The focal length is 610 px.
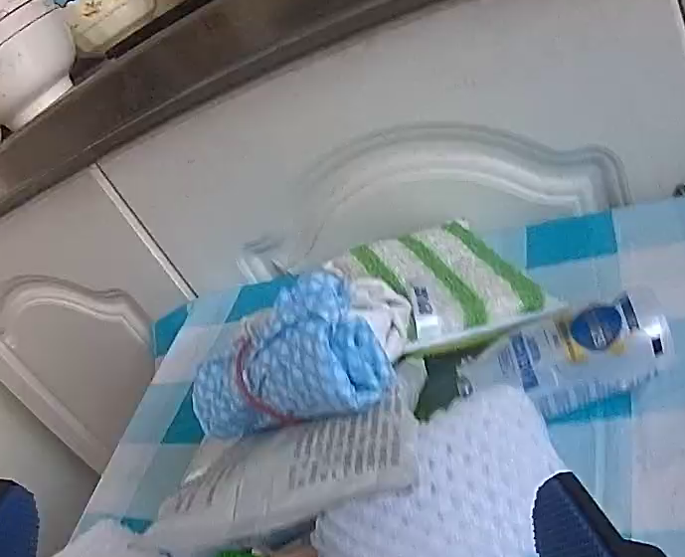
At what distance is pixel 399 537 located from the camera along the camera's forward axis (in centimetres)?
18.5

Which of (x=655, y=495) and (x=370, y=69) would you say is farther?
(x=370, y=69)

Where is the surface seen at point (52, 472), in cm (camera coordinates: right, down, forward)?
(-44.9, 30.1, 84.2)

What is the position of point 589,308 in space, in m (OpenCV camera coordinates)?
(0.106, 0.012, 0.248)

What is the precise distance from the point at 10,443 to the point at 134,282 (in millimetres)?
477

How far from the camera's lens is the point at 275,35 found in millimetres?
316

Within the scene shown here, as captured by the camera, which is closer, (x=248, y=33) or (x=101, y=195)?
(x=248, y=33)

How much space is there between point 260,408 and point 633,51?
0.270 metres

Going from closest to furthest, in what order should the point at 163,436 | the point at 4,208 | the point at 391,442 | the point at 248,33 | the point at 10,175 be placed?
the point at 391,442 → the point at 248,33 → the point at 163,436 → the point at 10,175 → the point at 4,208

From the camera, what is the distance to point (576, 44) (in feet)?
0.996

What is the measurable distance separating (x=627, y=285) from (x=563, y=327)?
83 mm

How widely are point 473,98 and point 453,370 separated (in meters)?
0.163

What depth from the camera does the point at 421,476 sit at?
0.630 feet

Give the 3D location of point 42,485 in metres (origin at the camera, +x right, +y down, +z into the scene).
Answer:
(-0.457, 0.316, 0.818)

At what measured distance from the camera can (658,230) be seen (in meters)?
0.321

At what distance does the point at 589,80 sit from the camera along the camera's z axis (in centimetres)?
31.6

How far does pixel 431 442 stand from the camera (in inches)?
7.82

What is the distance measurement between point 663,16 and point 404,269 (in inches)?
8.13

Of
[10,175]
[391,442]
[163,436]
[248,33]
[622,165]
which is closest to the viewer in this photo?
[391,442]

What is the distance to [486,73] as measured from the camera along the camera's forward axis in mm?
329

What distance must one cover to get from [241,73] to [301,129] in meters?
0.054

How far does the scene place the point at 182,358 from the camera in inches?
17.46

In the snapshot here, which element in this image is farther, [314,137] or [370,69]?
[314,137]
